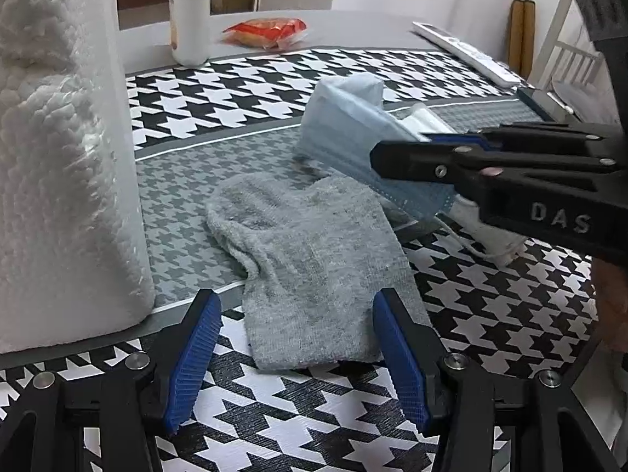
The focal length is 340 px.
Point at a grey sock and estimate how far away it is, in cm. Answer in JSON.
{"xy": [315, 252], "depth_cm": 14.1}
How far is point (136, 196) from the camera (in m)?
0.148
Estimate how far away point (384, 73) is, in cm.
32.2
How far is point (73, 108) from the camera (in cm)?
5.9
